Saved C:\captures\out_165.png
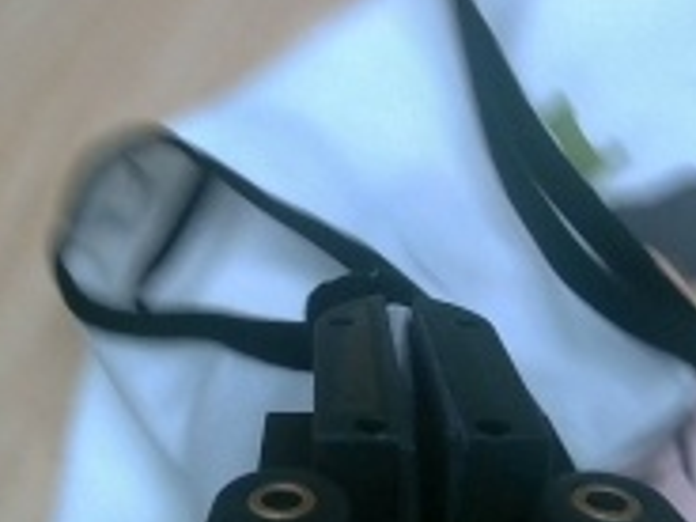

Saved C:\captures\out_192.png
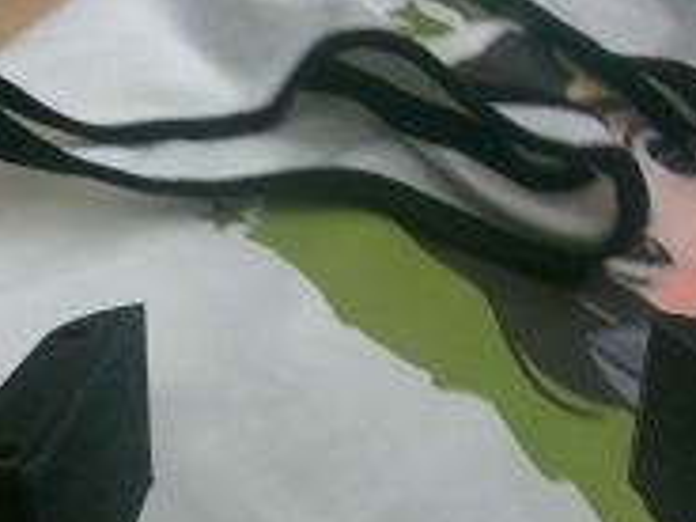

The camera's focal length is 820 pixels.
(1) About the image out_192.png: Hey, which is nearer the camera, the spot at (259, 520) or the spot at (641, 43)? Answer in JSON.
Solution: {"answer": "spot at (259, 520)"}
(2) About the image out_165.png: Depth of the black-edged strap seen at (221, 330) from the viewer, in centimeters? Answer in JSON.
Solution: {"answer_cm": 22.7}
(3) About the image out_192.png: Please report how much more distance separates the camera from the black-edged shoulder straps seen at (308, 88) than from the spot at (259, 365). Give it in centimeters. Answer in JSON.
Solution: {"answer_cm": 5.5}
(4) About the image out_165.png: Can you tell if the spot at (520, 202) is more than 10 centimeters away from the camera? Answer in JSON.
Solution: {"answer": true}
